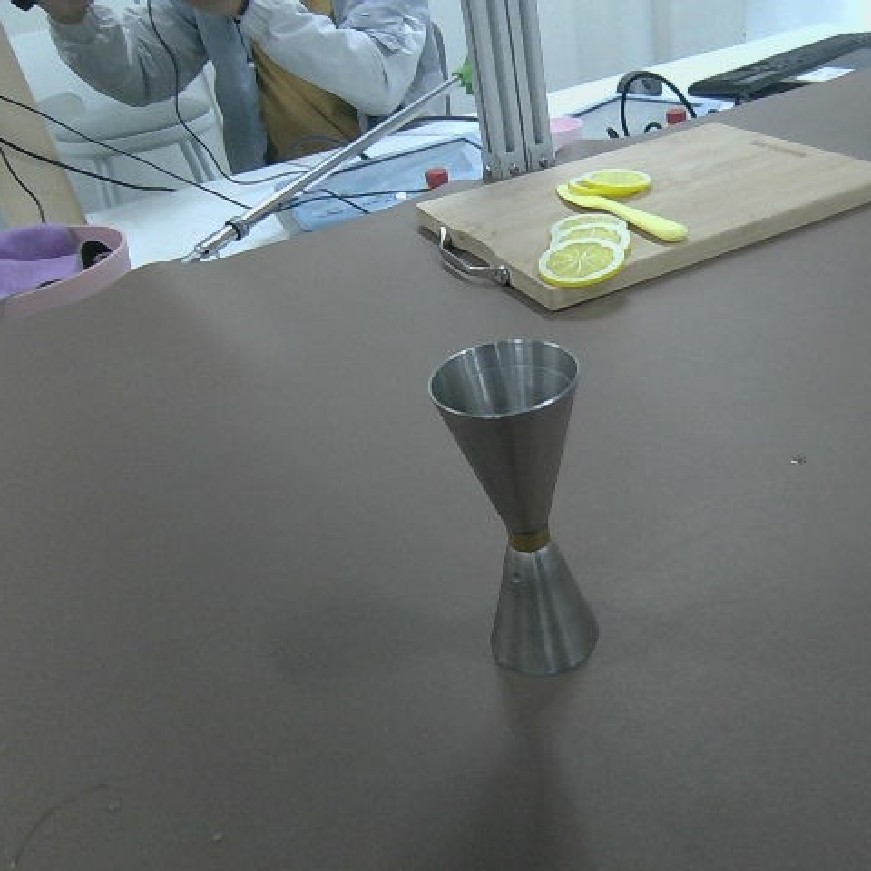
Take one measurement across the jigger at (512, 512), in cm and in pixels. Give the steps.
Real size: about 12.2 cm
Endpoints: (501, 342), (524, 671)
Apparent size = sqrt((524 - 501)^2 + (671 - 342)^2) = 330 px
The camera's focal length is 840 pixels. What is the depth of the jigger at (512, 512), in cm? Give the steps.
Distance = focal length * real size / apparent size = 840 * 12.2 / 330 = 31.1 cm
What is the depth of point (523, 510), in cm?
27.8
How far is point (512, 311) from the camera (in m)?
0.571
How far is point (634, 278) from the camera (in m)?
0.577
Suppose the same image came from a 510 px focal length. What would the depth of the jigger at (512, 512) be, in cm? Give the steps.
Distance = focal length * real size / apparent size = 510 * 12.2 / 330 = 18.9 cm
